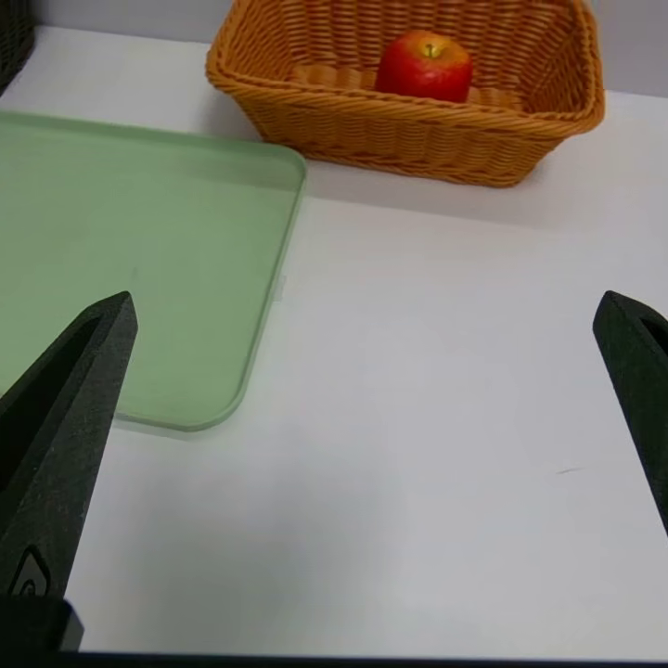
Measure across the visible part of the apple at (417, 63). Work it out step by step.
Actual size ~ 7.2 cm
Opposite edges: (380, 58), (472, 71)
Apparent size = sqrt((472 - 380)**2 + (71 - 58)**2) = 93 px
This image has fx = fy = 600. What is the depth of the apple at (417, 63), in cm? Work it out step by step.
Depth = focal length * actual size / apparent size = 600 * 7.2 / 93 = 46.5 cm
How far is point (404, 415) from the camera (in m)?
0.38
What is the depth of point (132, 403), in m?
0.38
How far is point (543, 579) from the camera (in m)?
0.32
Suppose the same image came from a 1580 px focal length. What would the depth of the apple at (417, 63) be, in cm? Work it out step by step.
Depth = focal length * actual size / apparent size = 1580 * 7.2 / 93 = 122.3 cm
